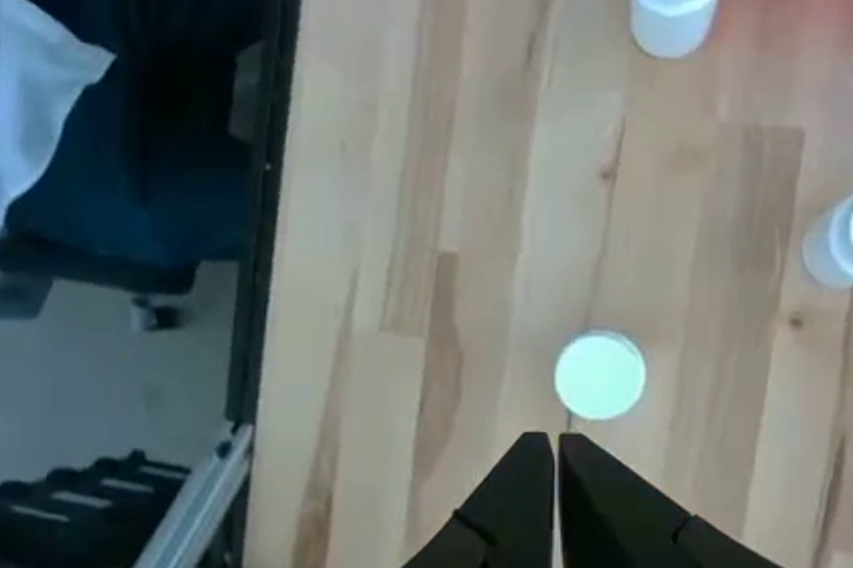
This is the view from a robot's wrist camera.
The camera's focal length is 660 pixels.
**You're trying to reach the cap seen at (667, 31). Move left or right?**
Right, judging by the image.

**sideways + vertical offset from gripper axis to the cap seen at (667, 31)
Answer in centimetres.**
It's 6.4 cm right and 9.0 cm up.

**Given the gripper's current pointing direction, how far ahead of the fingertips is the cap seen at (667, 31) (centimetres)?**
It's 24.0 cm.

